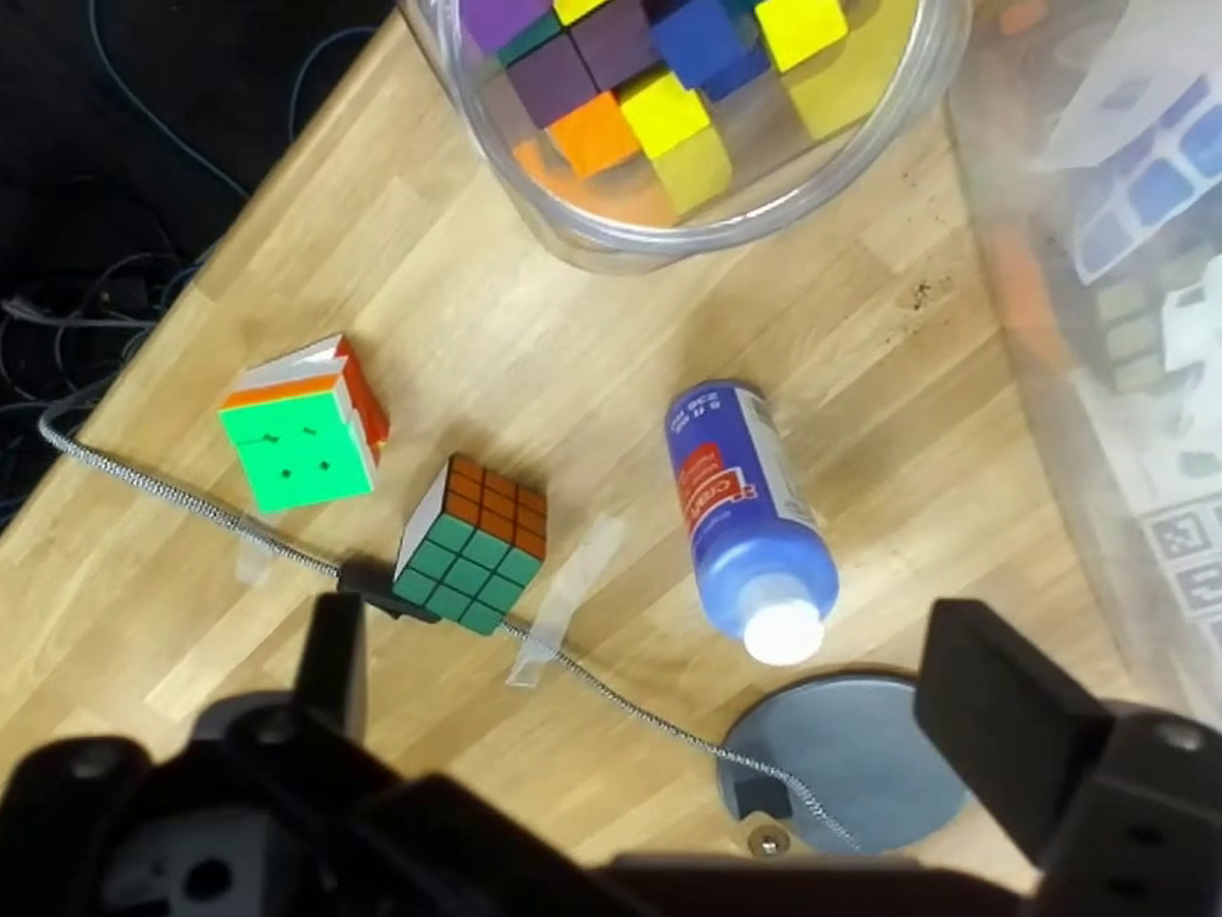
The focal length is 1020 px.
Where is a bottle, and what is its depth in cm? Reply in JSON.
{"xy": [747, 518], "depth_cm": 38.0}
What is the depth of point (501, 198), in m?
0.449
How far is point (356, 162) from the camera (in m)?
0.447
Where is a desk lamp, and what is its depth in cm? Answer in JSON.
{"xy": [872, 747], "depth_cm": 57.6}
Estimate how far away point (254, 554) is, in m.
0.564
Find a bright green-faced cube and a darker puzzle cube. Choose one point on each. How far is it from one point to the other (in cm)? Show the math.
Bright green-faced cube: pixel (300, 447), depth ~ 45.9 cm
Darker puzzle cube: pixel (474, 545), depth ~ 47.5 cm
Offset in the image plane ~ 9.0 cm
Depth offset = 47.5 - 45.9 = 1.6 cm
Distance = sqrt(offset in the image plane**2 + depth offset**2) = sqrt(9.0**2 + 1.6**2) = 9.1 cm
